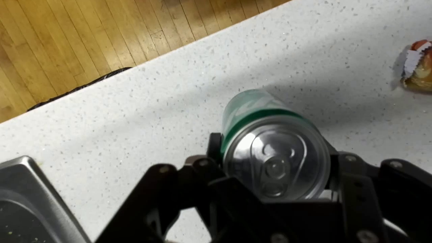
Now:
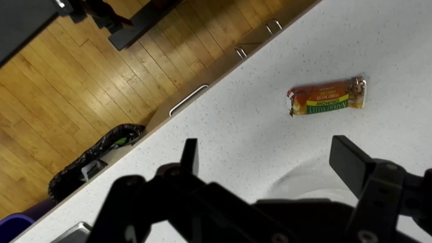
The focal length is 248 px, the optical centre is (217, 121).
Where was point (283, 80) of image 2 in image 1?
[409, 25]
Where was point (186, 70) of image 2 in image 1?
hidden
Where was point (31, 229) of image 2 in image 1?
out of view
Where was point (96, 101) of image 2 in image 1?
[111, 47]
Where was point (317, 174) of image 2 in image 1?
hidden
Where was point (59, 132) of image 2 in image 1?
[62, 69]
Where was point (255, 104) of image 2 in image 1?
[349, 52]
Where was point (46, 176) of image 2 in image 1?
hidden
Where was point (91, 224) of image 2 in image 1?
[40, 165]
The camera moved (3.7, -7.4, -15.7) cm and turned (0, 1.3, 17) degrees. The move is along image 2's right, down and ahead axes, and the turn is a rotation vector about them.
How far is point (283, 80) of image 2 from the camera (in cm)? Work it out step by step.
Same point in image 1: (409, 25)
Lens distortion: small
Corrected for the turn = (409, 25) rotated by (0, -1.3, -17) degrees = (365, -24)
Shift in y = -24 - 80 = -104 px
Pixels from centre = -24 - 121 = -145 px
Depth = (focal length · move down - pixels from centre · move ahead) / shift = (248 · (-7.4) - (-145) · (-15.7)) / (-104) = (-1835.2 - 2276.5) / (-104) = -4111.7 / (-104) = 39.5 cm
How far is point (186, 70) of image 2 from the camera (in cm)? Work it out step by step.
Same point in image 1: hidden, so can't triangulate
Estimated depth ≈ 122.5 cm
